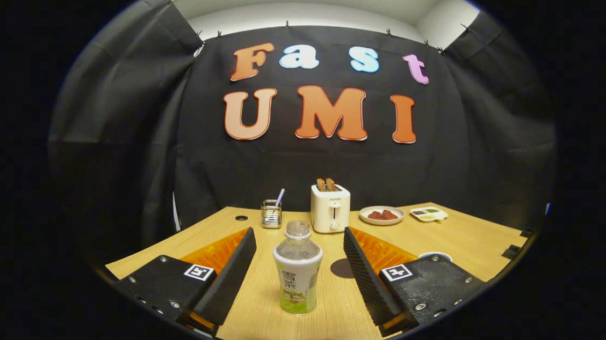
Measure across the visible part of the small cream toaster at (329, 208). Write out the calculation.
Real size ≈ 12.3 cm
Edge pixels: (310, 208), (349, 208)
Size in the image = 349 − 310 = 39 px
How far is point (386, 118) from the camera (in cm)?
81.8
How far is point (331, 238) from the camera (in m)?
0.442
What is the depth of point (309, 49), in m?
0.885
